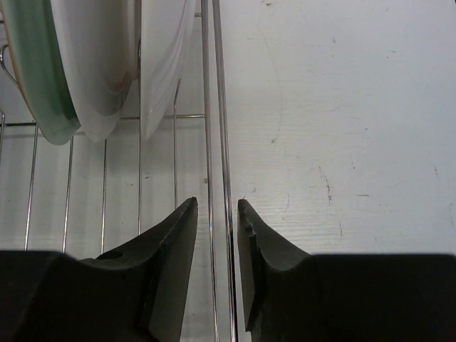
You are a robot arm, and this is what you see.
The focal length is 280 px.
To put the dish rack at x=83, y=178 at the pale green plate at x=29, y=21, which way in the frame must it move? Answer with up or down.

Up.

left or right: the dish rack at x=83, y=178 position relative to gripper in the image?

Left.

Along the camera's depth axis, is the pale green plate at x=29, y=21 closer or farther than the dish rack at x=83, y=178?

Closer.

